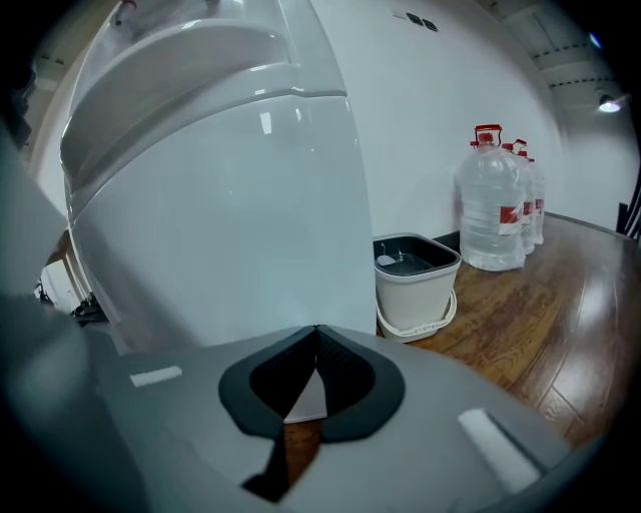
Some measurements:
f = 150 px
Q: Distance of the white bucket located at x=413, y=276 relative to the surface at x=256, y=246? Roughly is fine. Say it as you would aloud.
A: Two hundred thirty millimetres
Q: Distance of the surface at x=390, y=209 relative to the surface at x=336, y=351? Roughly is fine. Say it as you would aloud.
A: Five hundred twenty-eight millimetres
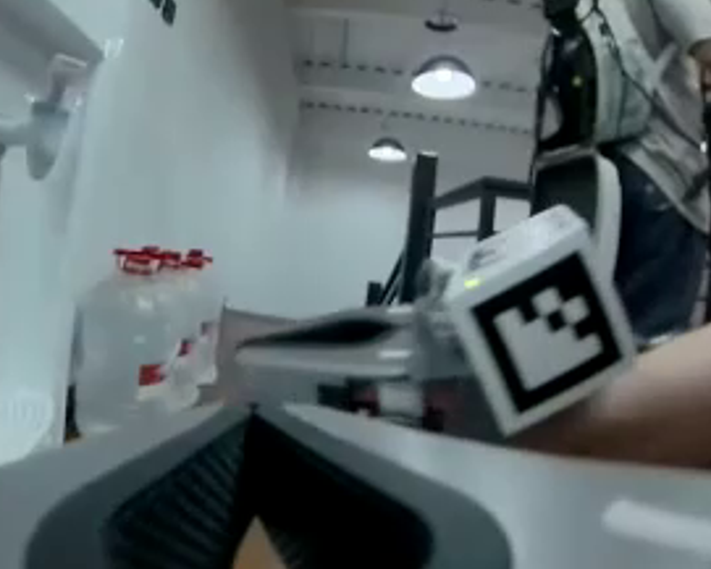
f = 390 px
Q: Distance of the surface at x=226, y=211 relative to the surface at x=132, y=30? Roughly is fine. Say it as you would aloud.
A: One thousand four hundred sixty-nine millimetres
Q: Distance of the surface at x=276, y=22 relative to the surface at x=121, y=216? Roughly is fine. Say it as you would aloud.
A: Two thousand eight hundred eighty-one millimetres
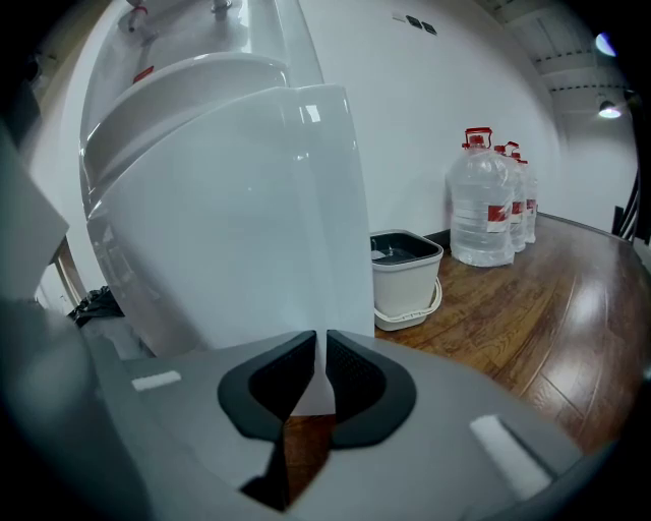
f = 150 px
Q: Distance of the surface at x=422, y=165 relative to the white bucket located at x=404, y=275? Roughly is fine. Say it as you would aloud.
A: Five hundred thirty-seven millimetres
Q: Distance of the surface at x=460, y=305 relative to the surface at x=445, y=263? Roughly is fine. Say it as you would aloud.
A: Two hundred seventy-five millimetres
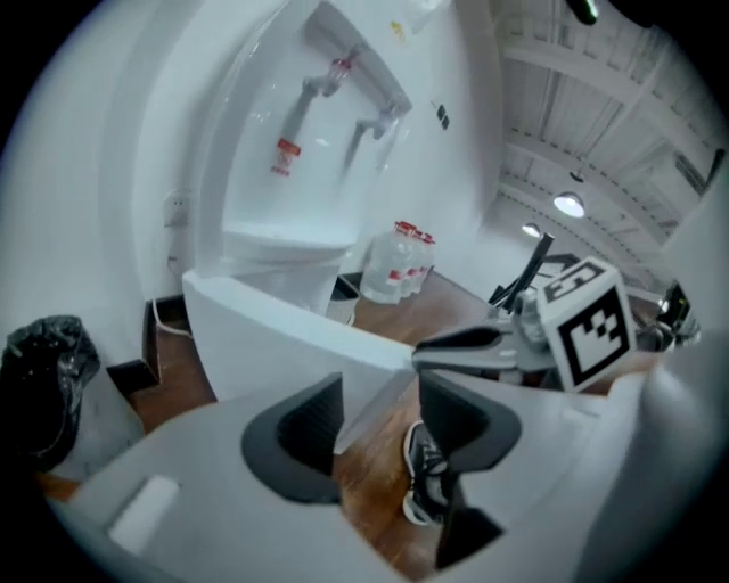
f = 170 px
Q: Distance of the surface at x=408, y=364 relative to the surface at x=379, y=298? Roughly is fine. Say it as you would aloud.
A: Nine hundred twenty-nine millimetres
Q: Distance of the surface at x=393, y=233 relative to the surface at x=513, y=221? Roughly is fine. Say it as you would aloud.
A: Five thousand one hundred fifty-six millimetres
